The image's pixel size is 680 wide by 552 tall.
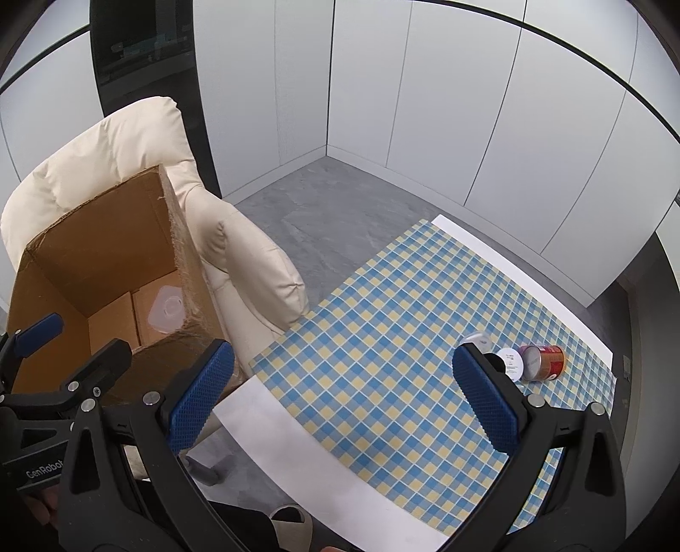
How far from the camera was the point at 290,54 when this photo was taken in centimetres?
87.3

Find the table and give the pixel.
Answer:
[298, 429]

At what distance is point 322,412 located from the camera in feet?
0.89

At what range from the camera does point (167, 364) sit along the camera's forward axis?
0.539 ft

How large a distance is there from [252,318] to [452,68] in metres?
1.13

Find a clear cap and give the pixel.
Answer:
[476,340]

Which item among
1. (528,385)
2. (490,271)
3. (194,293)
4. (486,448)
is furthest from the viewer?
(490,271)

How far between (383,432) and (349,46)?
1.46 m

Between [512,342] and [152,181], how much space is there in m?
0.59

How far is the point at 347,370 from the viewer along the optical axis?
308 mm

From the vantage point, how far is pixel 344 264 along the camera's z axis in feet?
3.28

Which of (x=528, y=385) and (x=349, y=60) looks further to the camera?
(x=349, y=60)

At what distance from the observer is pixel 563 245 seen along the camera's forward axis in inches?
34.60

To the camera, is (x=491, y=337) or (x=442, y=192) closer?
(x=491, y=337)

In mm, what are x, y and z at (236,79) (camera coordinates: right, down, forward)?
(-419, -745, 778)

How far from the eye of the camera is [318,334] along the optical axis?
333mm

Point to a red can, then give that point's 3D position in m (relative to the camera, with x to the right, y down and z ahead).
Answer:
(546,362), at (0.284, 0.132, 0.261)

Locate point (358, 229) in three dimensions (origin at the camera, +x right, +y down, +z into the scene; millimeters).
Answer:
(74, -162, 1125)

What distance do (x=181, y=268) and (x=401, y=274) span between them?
0.32 metres

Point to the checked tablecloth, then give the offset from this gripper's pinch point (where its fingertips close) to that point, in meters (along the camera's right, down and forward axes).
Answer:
[383,340], offset (0.054, 0.061, 0.207)

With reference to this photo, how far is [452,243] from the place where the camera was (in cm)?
46.1

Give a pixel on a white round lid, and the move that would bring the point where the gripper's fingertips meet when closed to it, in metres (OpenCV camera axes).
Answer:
(510, 361), offset (0.240, 0.099, 0.171)
